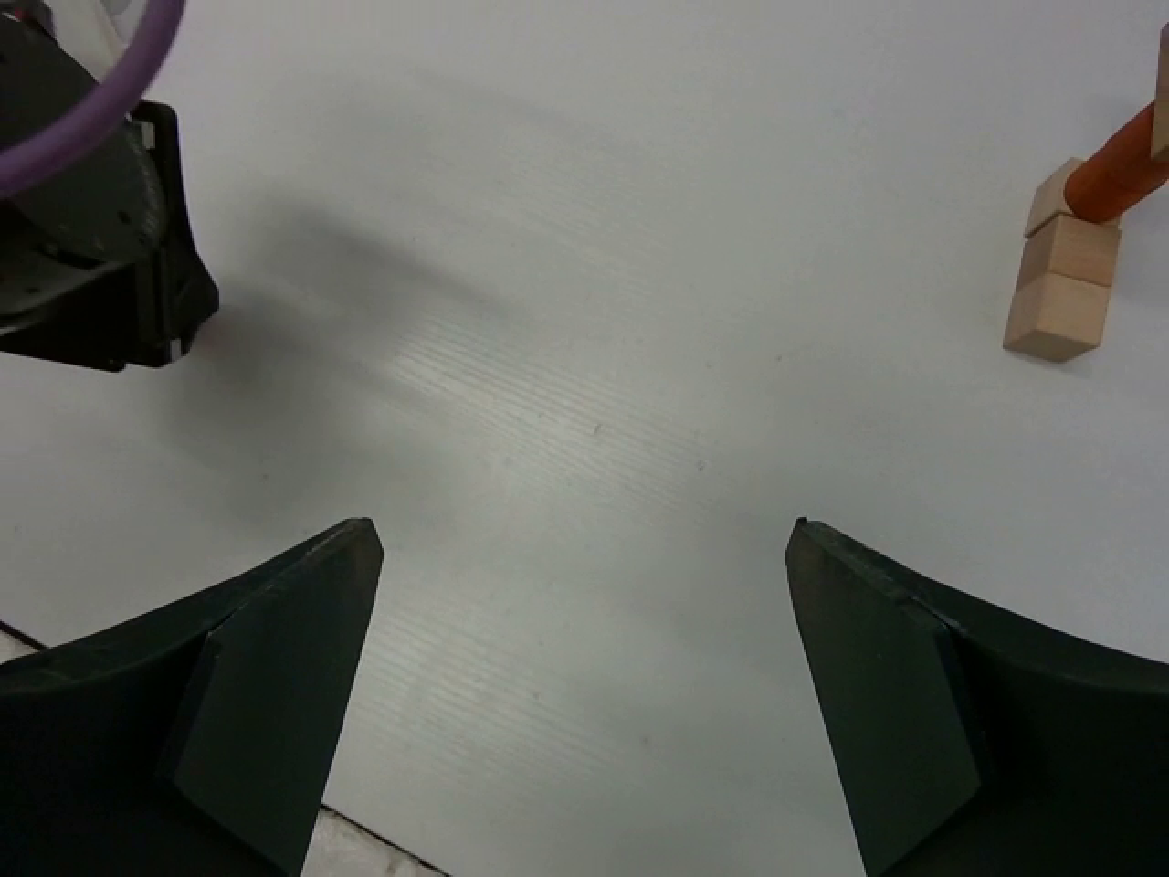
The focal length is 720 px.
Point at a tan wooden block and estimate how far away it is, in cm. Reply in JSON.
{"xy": [1056, 318], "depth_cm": 32.6}
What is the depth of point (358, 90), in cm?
39.8
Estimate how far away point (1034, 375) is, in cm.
35.2
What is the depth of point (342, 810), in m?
0.332
